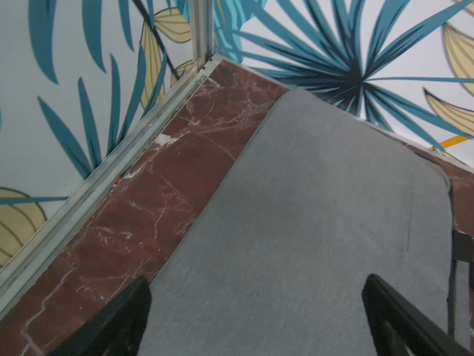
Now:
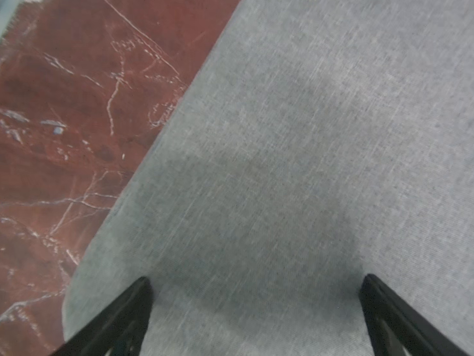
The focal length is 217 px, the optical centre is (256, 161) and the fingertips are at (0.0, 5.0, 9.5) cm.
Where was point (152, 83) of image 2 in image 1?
[178, 212]
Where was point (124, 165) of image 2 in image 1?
[159, 255]
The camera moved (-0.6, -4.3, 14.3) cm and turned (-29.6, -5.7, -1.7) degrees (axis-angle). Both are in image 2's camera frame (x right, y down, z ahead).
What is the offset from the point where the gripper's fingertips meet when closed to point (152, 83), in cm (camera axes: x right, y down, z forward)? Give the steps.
Same point in image 1: (178, 212)
Lens distortion: small
Corrected for the turn = (178, 212) rotated by (29.6, 5.7, 1.7) degrees = (201, 95)
Shift in x = 201 − 152 = 49 px
Pixels from centre = 201 − 256 = -55 px
Depth = (focal length × move right − pixels from centre × move ahead) / shift = (217 × (-0.6) − (-55) × 14.3) / 49 = (-130.2 − (-786.5)) / 49 = 656.3 / 49 = 13.4 cm
Right of the camera ≈ -6.5 cm
Down from the camera ≈ -4.5 cm
Offset = (right, down, depth) − fingertips = (-6.5, -4.5, 13.4) − (0.0, 5.0, 9.5) = (-6.5, -9.5, 3.9) cm
Between the fingers? no
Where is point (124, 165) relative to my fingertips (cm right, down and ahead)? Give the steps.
Same point in image 1: (159, 255)
Lens distortion: small
Corrected for the turn = (159, 255) rotated by (29.6, 5.7, 1.7) degrees = (189, 134)
Shift in x = 189 − 124 = 65 px
Pixels from centre = 189 − 256 = -67 px
Depth = (focal length × move right − pixels from centre × move ahead) / shift = (217 × (-0.6) − (-67) × 14.3) / 65 = (-130.2 − (-958.1)) / 65 = 827.9 / 65 = 12.7 cm
Right of the camera = (x − centre x) × depth / focal length = (124 − 256) × 12.7 / 217 = -7.7 cm
Down from the camera = (y − centre y) × depth / focal length = (165 − 161) × 12.7 / 217 = 0.2 cm
Offset = (right, down, depth) − fingertips = (-7.7, 0.2, 12.7) − (0.0, 5.0, 9.5) = (-7.7, -4.8, 3.2) cm
Between the fingers? no
